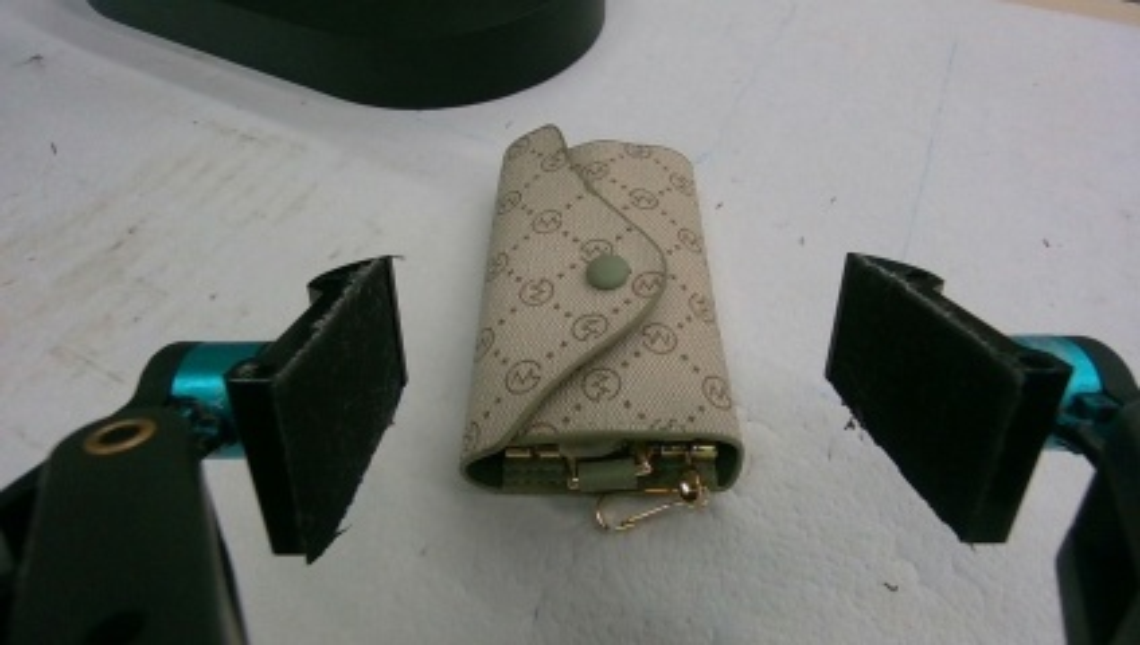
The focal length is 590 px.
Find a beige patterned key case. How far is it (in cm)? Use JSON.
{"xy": [600, 412], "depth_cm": 12.4}
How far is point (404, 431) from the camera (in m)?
0.148
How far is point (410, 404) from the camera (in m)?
0.153
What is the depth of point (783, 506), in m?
0.135
